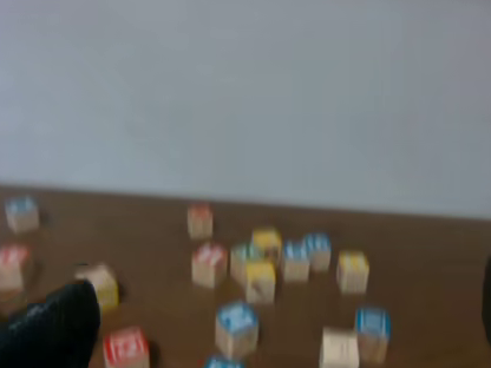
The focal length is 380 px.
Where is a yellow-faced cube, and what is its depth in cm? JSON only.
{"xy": [261, 271], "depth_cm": 41.9}
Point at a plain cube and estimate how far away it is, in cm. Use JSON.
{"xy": [23, 211], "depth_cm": 49.9}
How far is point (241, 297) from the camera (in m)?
0.423
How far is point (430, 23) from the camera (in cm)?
56.3
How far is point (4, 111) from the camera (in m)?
0.589
